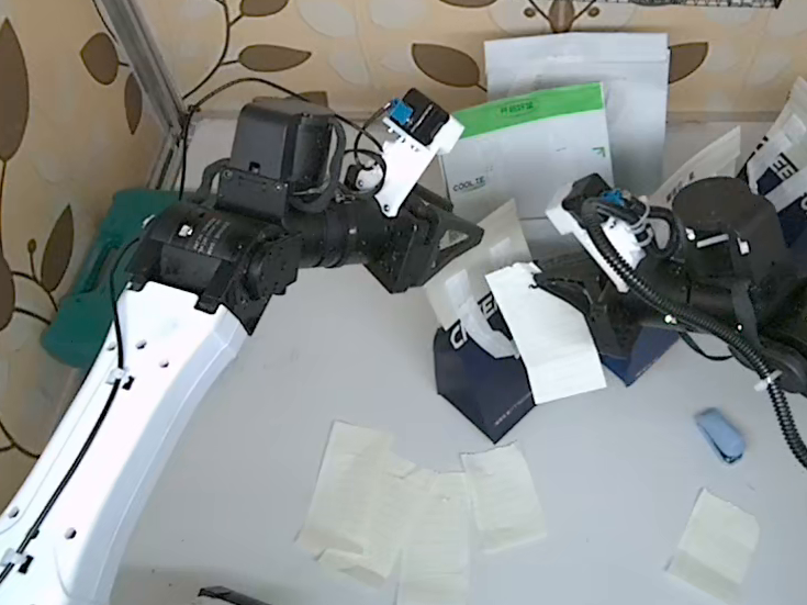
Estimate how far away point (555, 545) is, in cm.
84.2
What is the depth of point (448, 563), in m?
0.832
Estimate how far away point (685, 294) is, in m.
0.621
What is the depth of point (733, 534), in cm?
84.8
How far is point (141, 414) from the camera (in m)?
0.436
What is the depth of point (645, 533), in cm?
84.6
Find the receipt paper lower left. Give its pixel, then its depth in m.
(434, 567), 0.829 m
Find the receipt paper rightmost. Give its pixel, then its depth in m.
(714, 553), 0.842 m
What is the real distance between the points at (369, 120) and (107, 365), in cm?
24.1
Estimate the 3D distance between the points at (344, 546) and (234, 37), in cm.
71.7
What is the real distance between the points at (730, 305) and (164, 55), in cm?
96.1
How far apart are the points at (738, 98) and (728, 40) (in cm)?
11.3
